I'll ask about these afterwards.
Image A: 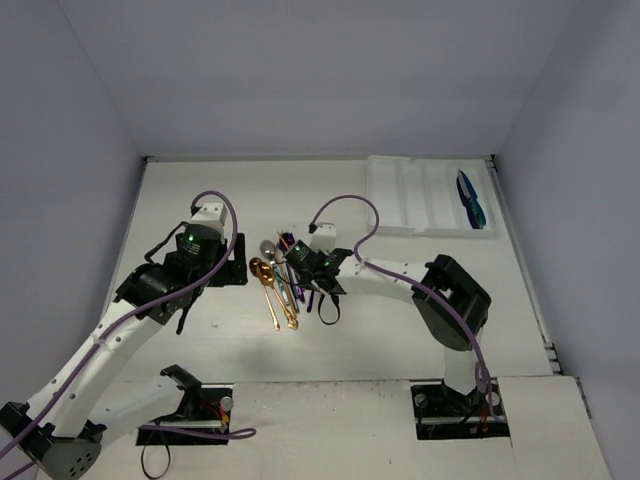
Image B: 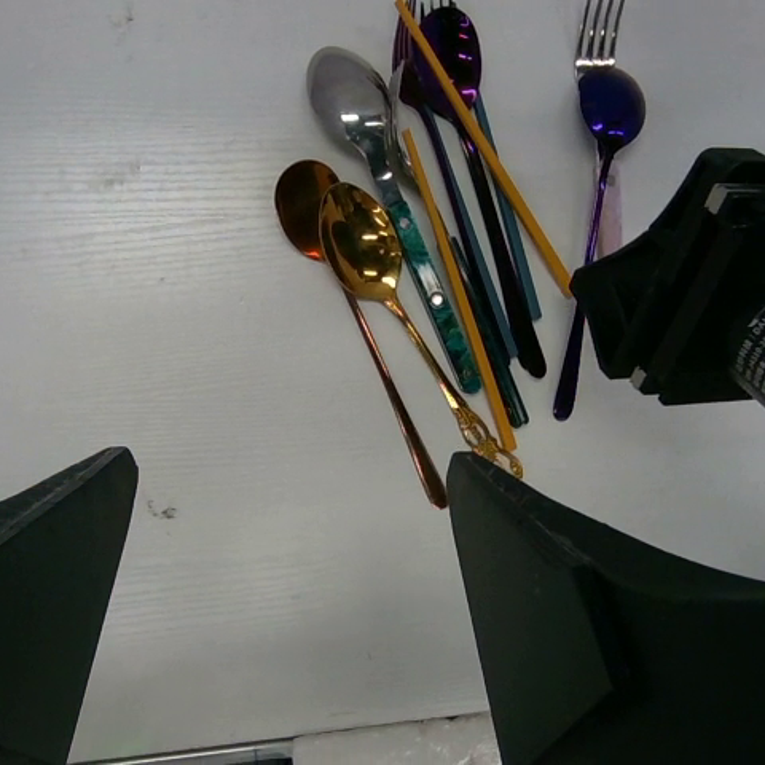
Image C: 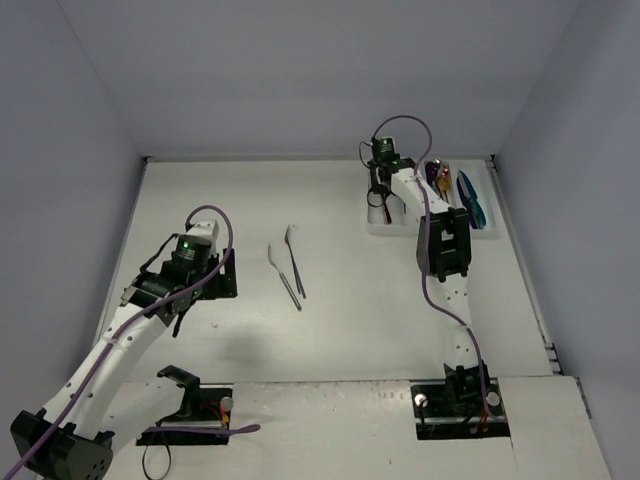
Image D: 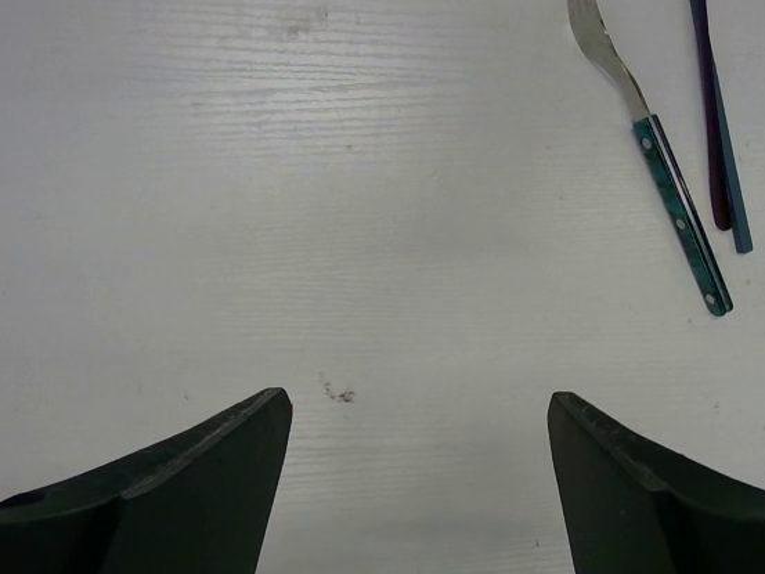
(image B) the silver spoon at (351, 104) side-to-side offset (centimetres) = right by 2.6
